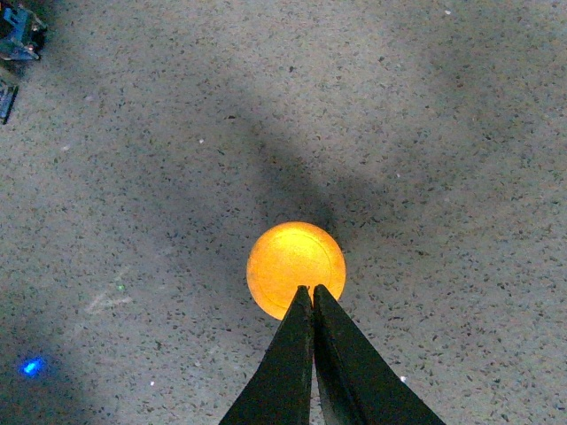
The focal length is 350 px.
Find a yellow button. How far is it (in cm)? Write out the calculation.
Location: (296, 254)
Opposite edges: (248, 283), (340, 251)
Size in the image = sqrt((340 - 248)^2 + (283 - 251)^2) = 97 px
Physical size: about 3.7 cm
Depth = focal length * physical size / size in the image = 350 * 3.7 / 97 = 13.4 cm
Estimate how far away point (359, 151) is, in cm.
21.5
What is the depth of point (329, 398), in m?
0.080
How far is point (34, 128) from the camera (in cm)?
25.7
